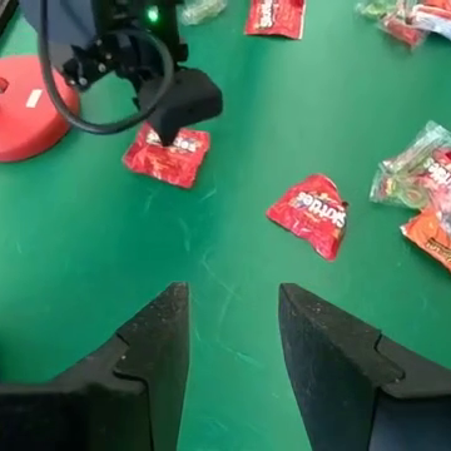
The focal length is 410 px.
(1) In a horizontally flipped copy of this photo, which side would the orange-red packet @ (425, 231) be on compared with the red pack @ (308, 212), right or left?
Solution: left
(2) If this photo were rotated a quarter turn anticlockwise, which part would the orange-red packet @ (425, 231) end up in, top or bottom?
Solution: top
